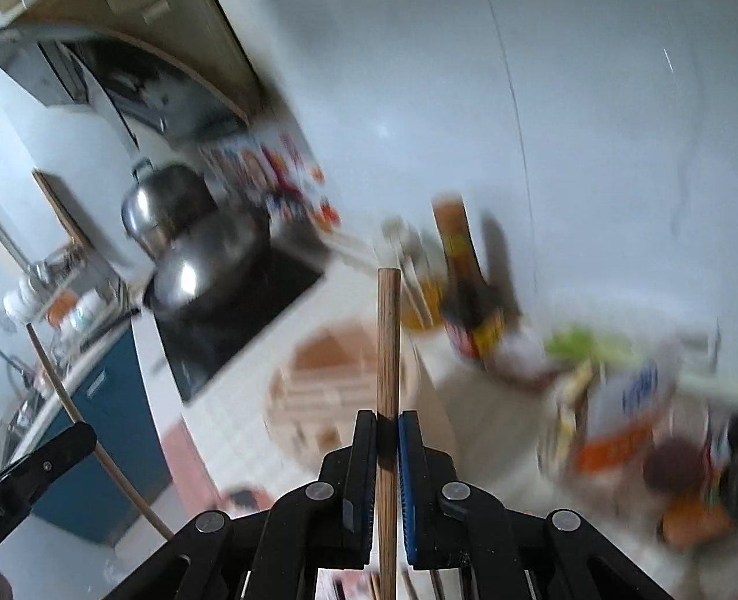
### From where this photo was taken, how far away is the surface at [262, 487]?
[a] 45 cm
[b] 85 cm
a

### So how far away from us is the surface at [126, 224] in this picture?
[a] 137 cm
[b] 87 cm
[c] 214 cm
b

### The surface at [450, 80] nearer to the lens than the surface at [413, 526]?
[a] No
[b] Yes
a

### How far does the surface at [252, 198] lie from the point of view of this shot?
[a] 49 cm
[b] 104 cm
b

